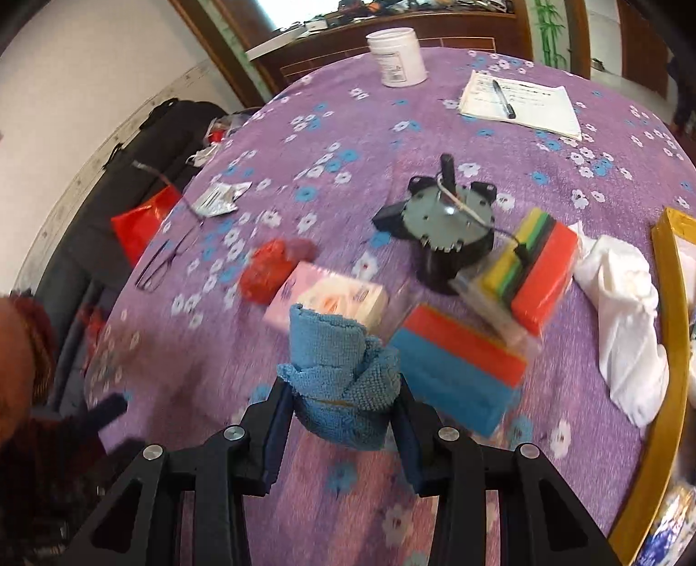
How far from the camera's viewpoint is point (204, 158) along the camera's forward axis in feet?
3.240

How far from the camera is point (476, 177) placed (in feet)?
0.765

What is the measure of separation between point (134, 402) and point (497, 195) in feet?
1.414

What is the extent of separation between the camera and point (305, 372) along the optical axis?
0.097m

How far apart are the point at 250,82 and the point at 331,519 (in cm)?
186.6

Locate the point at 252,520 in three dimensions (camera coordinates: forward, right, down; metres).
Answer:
(0.136, -0.066, 0.165)

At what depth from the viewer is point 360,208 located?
259 millimetres

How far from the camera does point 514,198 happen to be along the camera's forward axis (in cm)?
20.9

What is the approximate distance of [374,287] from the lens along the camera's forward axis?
178 mm

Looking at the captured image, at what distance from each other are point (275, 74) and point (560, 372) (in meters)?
1.577

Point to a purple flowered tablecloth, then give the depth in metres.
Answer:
[434,128], 0.299 metres

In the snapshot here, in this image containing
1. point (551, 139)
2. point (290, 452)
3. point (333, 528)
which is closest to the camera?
point (333, 528)

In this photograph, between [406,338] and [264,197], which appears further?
[264,197]

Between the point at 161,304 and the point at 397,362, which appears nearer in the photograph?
the point at 397,362

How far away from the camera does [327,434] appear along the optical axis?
0.319 ft

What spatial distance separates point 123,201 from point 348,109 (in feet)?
3.450

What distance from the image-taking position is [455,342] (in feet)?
0.495

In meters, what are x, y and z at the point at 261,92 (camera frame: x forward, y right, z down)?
(1.354, -0.505, -1.168)
